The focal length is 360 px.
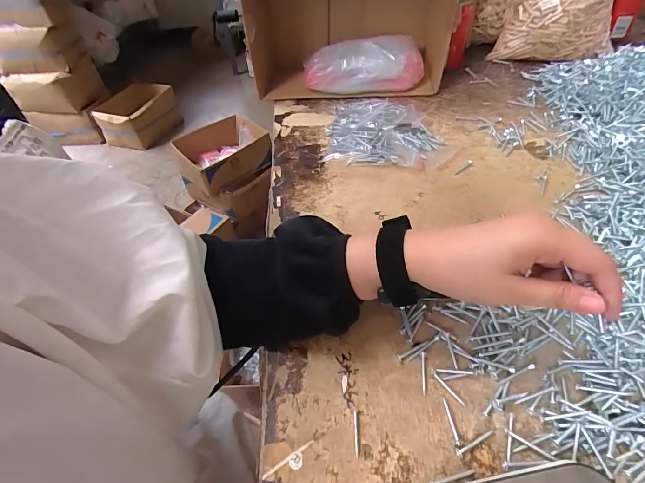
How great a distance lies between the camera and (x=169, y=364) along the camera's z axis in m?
0.268

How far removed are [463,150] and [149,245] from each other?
427 millimetres

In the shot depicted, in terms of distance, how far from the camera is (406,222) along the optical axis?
28.8 centimetres

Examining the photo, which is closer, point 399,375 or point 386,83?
point 399,375

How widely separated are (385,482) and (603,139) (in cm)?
50.1

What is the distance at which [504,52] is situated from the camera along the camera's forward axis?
71.8cm

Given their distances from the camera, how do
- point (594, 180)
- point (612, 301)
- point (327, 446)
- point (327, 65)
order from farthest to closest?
point (327, 65)
point (594, 180)
point (327, 446)
point (612, 301)

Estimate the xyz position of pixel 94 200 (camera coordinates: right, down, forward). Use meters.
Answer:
(-0.163, -0.029, 0.261)

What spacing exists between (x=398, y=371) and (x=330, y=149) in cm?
33.9

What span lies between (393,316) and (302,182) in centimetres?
23.0

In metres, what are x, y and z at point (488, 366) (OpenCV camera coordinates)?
(0.134, 0.101, 0.293)

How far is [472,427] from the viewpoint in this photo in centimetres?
27.1

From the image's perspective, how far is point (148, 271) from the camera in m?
0.269

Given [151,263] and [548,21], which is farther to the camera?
[548,21]

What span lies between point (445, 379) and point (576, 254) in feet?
0.455

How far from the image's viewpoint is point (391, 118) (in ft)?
1.803

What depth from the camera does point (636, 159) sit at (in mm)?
434

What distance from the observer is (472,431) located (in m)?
0.269

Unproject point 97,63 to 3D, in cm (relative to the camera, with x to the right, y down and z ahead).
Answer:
(-136.2, -108.0, 221.1)

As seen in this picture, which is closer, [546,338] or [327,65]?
[546,338]

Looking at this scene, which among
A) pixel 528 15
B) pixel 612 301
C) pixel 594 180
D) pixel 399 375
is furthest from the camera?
pixel 528 15

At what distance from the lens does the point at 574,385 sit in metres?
0.284

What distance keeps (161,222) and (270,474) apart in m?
0.200
